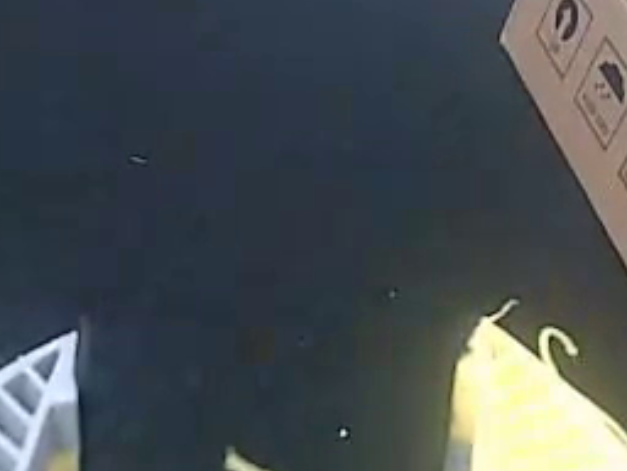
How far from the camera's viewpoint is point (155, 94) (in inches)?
12.21

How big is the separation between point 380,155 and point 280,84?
37 mm

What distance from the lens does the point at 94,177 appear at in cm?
28.3

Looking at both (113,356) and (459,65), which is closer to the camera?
(113,356)

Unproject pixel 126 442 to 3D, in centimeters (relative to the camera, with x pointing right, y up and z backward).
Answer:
(-3.9, -4.3, -23.4)

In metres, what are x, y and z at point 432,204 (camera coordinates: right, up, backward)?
(0.032, 0.008, -0.306)

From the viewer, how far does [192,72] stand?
0.321 m

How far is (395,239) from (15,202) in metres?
0.098

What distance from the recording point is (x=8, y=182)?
0.900 feet

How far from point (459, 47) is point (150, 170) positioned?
122 millimetres

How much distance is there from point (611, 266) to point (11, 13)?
0.183 metres

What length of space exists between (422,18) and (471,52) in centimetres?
2.1

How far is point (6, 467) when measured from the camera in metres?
0.103

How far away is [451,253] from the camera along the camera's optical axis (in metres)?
0.295

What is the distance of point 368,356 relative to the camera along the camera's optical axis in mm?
265

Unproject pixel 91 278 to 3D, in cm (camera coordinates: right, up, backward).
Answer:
(-5.2, -1.0, -26.0)

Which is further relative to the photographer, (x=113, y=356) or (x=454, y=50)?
(x=454, y=50)

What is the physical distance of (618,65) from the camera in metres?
0.305

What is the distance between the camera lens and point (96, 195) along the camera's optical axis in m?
0.279
